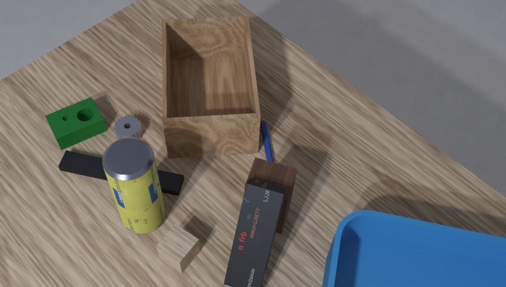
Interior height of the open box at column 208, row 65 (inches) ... 3 in
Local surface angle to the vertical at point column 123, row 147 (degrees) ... 90°
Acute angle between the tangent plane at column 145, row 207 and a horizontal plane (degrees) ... 90°
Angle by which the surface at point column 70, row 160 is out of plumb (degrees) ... 90°
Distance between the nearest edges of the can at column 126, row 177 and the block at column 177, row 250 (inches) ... 1 in
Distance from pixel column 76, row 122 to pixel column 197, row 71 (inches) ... 7 in
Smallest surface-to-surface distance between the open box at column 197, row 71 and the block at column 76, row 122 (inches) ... 3 in
